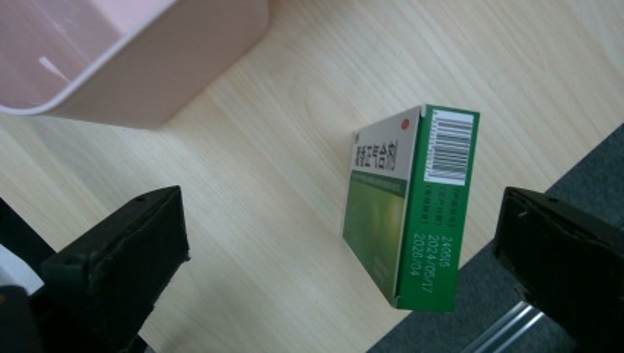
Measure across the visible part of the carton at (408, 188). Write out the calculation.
True size ≈ 8.8 cm
Edge pixels: (394, 307), (419, 107)
Apparent size = √((419 − 394)² + (307 − 107)²) = 202 px
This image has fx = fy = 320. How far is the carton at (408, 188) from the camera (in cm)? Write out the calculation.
Depth = focal length × true size ÷ apparent size = 320 × 8.8 ÷ 202 = 13.9 cm
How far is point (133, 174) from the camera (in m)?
0.271
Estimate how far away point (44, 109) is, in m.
0.143
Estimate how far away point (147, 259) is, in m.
0.071
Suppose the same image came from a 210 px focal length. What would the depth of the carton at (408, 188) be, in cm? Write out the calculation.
Depth = focal length × true size ÷ apparent size = 210 × 8.8 ÷ 202 = 9.1 cm
